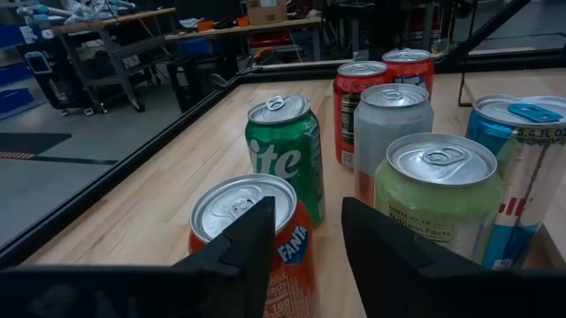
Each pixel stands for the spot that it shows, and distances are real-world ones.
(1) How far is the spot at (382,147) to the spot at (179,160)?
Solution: 34.0 cm
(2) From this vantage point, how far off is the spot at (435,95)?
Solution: 54.2 cm
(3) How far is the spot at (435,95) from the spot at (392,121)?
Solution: 38.4 cm
